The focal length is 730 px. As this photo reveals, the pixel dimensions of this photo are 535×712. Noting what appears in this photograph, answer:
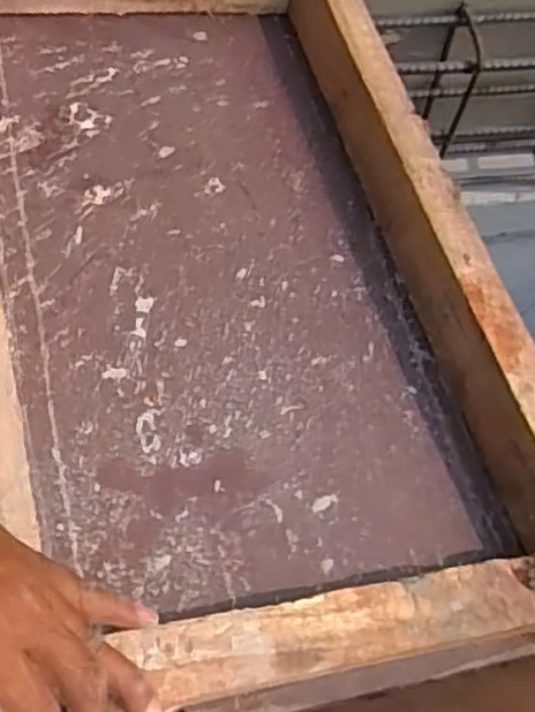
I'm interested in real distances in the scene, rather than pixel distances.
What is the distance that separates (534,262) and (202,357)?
2.987ft

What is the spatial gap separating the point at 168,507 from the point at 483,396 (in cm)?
22.1

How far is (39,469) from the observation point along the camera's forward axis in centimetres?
43.1

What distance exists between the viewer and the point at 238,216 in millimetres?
561

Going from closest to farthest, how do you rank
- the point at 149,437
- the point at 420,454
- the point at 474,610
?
the point at 474,610 < the point at 149,437 < the point at 420,454

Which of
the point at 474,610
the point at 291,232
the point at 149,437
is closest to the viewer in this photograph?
the point at 474,610

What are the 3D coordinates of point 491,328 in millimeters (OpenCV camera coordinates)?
(144, -19, 508)

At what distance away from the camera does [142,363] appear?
48.2 centimetres

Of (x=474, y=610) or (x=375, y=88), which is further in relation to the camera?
(x=375, y=88)

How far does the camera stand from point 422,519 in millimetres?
489

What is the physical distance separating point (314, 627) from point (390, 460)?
0.489 ft

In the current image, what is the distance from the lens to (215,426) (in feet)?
1.563

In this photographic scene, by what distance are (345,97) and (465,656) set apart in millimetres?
431

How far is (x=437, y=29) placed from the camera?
83.0 cm

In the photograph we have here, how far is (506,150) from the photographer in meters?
1.068

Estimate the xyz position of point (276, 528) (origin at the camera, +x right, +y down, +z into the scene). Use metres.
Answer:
(0.002, 0.105, 0.457)

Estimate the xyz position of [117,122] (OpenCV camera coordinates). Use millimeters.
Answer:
(-123, -189, 576)

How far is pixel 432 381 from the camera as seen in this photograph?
54.2cm

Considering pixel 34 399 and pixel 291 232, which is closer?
pixel 34 399

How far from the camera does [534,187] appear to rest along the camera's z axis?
3.438 feet

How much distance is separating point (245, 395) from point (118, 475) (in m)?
0.102

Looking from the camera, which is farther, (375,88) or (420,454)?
(375,88)

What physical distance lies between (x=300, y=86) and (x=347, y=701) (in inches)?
19.34
